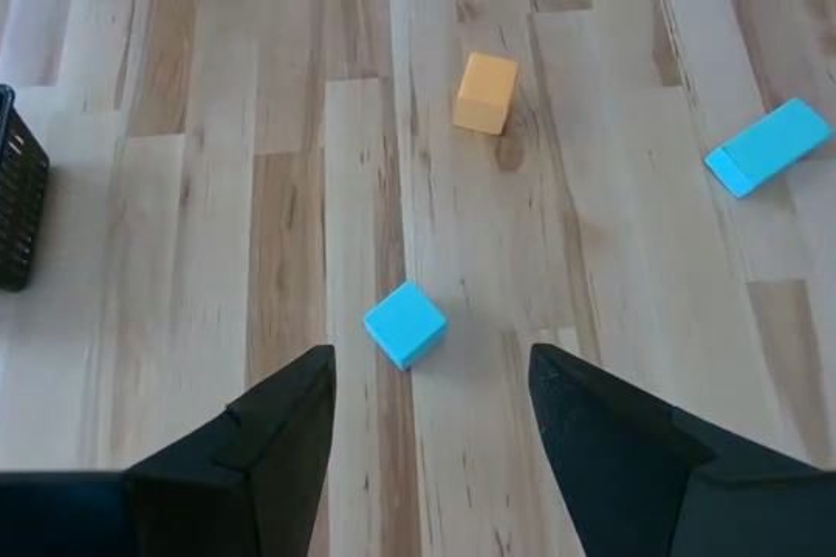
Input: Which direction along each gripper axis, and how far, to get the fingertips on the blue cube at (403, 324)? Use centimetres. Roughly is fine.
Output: left 1 centimetre, down 5 centimetres, forward 12 centimetres
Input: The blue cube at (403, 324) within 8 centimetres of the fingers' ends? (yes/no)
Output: no
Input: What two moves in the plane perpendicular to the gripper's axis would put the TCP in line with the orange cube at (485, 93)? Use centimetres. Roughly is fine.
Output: right 4 centimetres, up 6 centimetres
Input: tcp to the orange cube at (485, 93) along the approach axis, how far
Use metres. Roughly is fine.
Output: about 0.20 metres
